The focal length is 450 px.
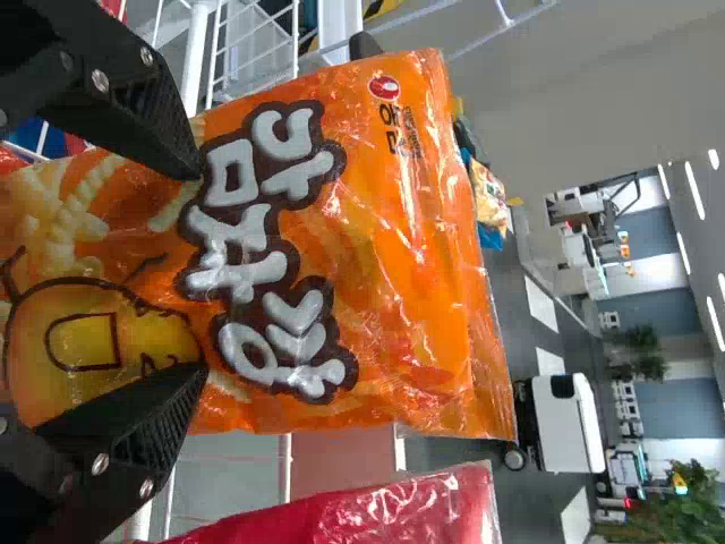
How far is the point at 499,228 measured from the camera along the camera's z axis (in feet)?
4.488

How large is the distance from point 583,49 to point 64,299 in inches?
58.19

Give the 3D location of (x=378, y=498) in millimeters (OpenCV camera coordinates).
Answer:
(4, 74, 144)

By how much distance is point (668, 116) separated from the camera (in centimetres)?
143.1

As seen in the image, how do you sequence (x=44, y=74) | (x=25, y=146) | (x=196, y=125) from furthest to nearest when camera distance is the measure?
(x=25, y=146)
(x=196, y=125)
(x=44, y=74)

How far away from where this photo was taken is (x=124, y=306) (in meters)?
0.159

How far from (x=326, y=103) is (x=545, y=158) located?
5.548ft

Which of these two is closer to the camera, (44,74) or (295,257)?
(44,74)

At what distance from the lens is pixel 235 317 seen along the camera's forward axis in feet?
0.494

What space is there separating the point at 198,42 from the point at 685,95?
1.550 m

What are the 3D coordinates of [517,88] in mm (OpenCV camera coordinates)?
(477, -577, 1417)

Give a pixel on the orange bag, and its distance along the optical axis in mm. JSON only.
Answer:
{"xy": [397, 248], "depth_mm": 147}

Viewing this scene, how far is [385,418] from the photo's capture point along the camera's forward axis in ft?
0.489

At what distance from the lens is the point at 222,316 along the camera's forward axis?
15.1cm

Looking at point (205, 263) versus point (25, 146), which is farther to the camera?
point (25, 146)

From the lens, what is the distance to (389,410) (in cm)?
14.8

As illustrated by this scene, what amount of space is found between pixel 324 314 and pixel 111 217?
0.092m

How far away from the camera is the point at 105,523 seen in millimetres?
111
